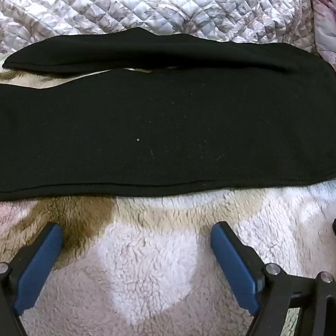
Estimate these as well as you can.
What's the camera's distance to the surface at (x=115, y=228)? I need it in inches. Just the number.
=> 4.5
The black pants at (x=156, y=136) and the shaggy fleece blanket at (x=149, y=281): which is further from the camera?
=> black pants
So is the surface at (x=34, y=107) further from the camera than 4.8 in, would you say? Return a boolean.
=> true
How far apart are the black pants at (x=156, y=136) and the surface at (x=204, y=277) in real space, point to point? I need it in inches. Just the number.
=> 4.1
